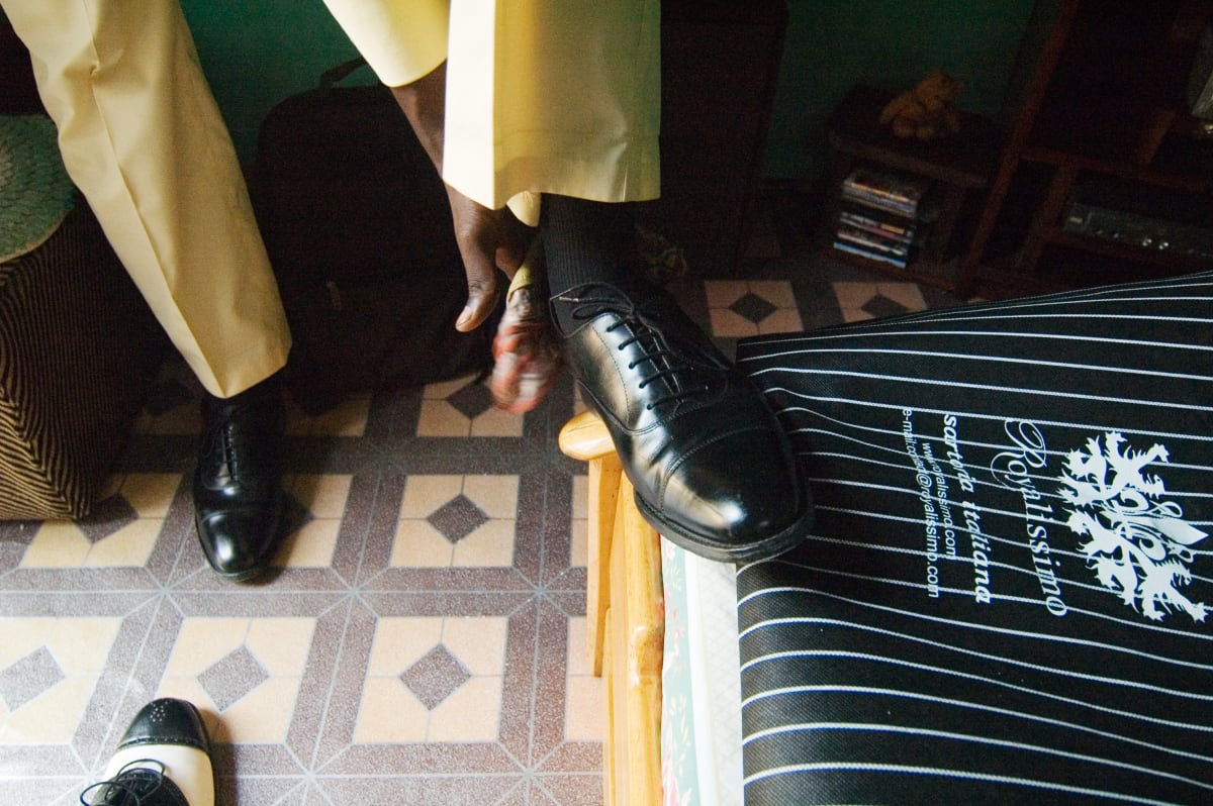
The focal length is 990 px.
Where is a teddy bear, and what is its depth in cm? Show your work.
Location: (926, 108)
Edges: (892, 126), (963, 86)
Span in the image = sqrt((963 - 892)**2 + (126 - 86)**2) = 81 px
Real span ~ 13.3 cm
Distance = focal length * real span / span in the image = 990 * 13.3 / 81 = 162.6 cm
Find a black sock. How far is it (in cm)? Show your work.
Location: (587, 242)
Edges: (540, 222), (636, 263)
Span in the image = sqrt((636 - 540)**2 + (263 - 222)**2) = 104 px
Real span ~ 8.6 cm
Distance = focal length * real span / span in the image = 990 * 8.6 / 104 = 81.9 cm
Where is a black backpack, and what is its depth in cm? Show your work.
Location: (362, 246)
Edges: (320, 79), (395, 387)
Span in the image = sqrt((395 - 320)**2 + (387 - 79)**2) = 317 px
Real span ~ 45.3 cm
Distance = focal length * real span / span in the image = 990 * 45.3 / 317 = 141.5 cm
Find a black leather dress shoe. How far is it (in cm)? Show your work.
Location: (683, 424)
Edges: (581, 286), (780, 552)
Span in the image = sqrt((780 - 581)**2 + (552 - 286)**2) = 332 px
Real span ~ 24.5 cm
Distance = focal length * real span / span in the image = 990 * 24.5 / 332 = 73.1 cm
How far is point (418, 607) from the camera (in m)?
1.232
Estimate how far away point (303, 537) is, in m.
1.305
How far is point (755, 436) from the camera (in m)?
0.700
